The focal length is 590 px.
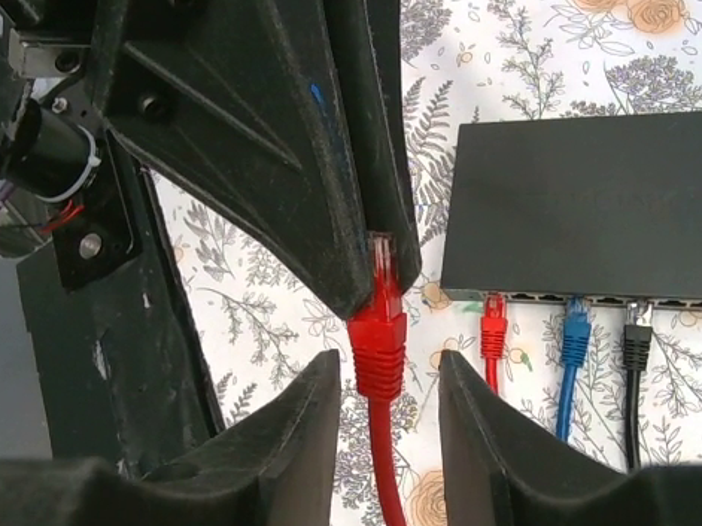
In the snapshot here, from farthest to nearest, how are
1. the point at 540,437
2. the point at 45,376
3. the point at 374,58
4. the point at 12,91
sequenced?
1. the point at 45,376
2. the point at 12,91
3. the point at 374,58
4. the point at 540,437

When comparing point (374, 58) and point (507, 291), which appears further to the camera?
point (507, 291)

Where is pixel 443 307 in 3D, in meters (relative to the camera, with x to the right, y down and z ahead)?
(0.053, 0.026, 0.333)

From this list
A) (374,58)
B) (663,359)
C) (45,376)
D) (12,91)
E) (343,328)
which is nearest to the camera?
(374,58)

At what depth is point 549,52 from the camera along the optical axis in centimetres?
36.0

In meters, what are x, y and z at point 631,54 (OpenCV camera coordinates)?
(0.166, -0.124, 0.338)

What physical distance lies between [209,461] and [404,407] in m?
0.254

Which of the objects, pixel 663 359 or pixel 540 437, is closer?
pixel 540 437

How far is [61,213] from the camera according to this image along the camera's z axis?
47.5cm

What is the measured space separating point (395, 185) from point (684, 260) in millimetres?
195

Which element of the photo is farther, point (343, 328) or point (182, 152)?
point (343, 328)

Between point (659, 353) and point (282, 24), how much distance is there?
0.251m

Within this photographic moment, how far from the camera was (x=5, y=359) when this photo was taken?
0.460 metres

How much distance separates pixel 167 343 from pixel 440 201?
207 mm

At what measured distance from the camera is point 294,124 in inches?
5.12

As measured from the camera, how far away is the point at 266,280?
0.388m

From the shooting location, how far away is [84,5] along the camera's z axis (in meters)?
0.144

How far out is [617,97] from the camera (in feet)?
1.092

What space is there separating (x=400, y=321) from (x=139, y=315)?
1.066 feet

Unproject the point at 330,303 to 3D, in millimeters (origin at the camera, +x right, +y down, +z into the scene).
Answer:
(-5, 10, 141)

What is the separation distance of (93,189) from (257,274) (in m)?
0.172

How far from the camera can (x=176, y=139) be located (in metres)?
0.152

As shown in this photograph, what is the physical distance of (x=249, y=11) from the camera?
0.419 ft
